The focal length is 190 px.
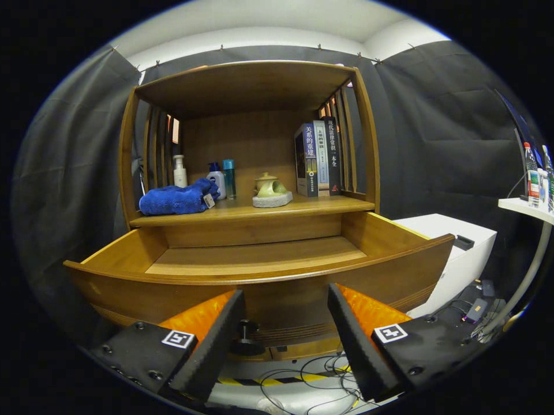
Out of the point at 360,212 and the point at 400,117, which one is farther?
the point at 400,117

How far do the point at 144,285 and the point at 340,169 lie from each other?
0.543m

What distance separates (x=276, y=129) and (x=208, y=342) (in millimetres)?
735

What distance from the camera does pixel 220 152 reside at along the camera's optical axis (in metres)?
0.671

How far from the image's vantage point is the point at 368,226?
1.158ft

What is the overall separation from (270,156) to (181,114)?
0.402m

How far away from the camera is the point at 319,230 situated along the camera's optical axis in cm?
47.6

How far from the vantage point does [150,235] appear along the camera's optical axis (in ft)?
1.258

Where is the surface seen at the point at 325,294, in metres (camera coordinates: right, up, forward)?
(0.041, -0.086, 0.143)

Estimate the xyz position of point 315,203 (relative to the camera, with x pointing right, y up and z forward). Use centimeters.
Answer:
(8.5, 1.0, 41.5)

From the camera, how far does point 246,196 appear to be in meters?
0.639

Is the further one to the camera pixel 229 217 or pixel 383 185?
pixel 383 185

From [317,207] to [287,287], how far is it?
25.4 centimetres

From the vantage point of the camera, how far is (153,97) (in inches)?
13.98

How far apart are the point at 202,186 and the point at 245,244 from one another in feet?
0.655

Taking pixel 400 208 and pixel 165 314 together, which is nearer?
pixel 165 314

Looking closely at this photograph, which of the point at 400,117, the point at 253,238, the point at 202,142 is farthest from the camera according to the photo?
the point at 400,117

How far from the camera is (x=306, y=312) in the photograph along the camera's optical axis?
145 mm

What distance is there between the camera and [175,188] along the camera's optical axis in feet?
1.469

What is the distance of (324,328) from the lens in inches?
5.92

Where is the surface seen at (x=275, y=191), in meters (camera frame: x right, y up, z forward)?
(-0.003, 0.042, 0.437)

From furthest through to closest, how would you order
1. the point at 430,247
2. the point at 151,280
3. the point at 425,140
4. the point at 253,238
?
the point at 425,140, the point at 253,238, the point at 430,247, the point at 151,280

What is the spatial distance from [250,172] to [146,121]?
0.433 metres
